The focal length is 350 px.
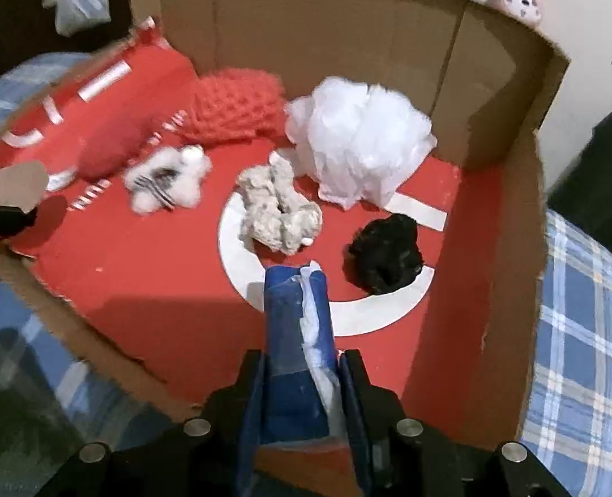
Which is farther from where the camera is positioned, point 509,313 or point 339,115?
point 339,115

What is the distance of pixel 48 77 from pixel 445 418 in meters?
0.60

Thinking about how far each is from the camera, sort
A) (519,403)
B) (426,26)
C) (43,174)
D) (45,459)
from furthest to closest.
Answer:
(426,26) > (43,174) > (45,459) > (519,403)

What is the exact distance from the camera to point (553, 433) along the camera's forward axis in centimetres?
14.5

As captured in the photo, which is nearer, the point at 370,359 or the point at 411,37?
the point at 370,359

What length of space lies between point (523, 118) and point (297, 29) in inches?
7.47

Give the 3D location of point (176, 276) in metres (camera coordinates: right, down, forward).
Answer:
(-0.072, 0.015, 0.187)

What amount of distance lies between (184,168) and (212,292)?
8.8cm

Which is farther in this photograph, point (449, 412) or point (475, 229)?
point (475, 229)

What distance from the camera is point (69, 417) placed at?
0.13 metres

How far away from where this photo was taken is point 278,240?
17.6 centimetres

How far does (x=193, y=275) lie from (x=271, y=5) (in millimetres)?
225

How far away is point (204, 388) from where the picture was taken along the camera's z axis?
0.15 m

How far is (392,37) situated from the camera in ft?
0.72

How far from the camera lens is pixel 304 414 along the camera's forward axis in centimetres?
9.8

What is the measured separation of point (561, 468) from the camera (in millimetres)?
130

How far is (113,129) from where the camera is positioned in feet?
0.75

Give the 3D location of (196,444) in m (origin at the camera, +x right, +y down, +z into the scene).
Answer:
(-0.024, 0.043, 0.066)

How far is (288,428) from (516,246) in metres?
0.14

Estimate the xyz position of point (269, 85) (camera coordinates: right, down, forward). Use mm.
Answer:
(-27, -121, 240)

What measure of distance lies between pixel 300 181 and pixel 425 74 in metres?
0.13

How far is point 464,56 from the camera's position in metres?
0.20

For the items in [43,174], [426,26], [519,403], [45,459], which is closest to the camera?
[519,403]
